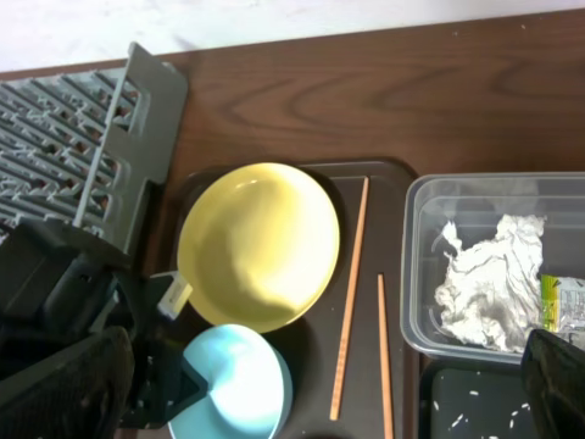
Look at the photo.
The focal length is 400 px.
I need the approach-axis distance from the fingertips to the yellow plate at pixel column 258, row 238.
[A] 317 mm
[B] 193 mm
A

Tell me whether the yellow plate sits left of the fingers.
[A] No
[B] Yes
B

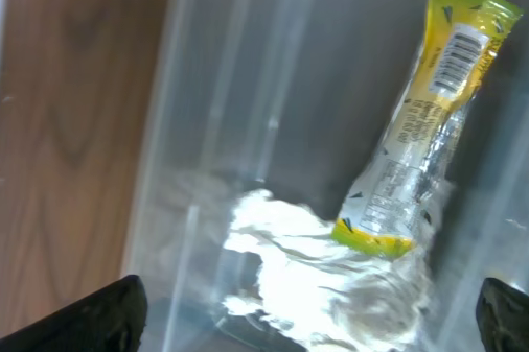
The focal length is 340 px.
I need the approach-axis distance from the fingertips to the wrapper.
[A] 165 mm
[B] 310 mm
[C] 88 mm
C

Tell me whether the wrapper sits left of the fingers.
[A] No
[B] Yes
A

